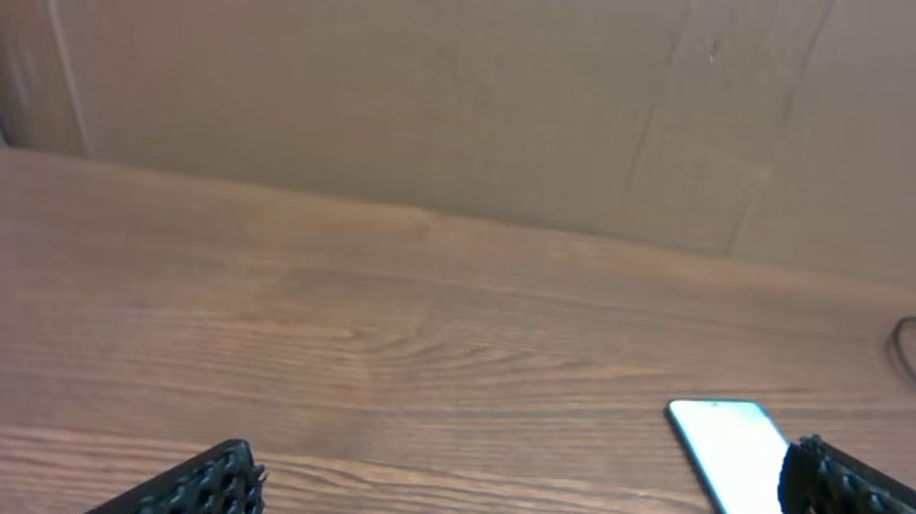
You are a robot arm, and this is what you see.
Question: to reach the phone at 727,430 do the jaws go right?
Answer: yes

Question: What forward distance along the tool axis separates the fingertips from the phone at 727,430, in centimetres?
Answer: 20.3 centimetres

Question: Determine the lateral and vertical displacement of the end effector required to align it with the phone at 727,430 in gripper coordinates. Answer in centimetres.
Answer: right 14.8 centimetres; down 17.1 centimetres

